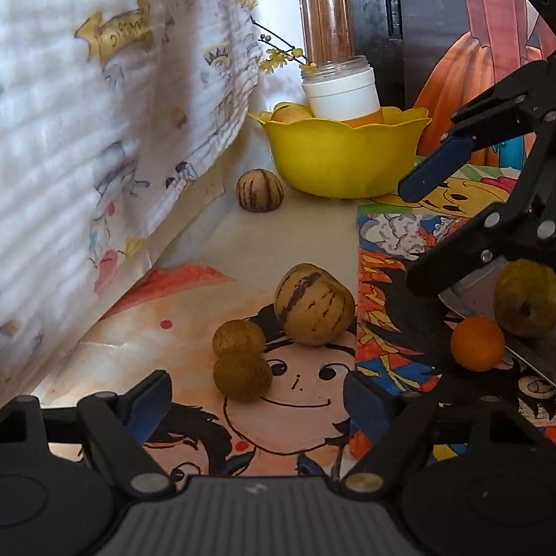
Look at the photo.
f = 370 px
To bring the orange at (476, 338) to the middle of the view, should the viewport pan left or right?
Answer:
right
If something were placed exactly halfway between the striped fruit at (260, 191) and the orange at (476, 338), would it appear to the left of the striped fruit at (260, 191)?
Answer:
no
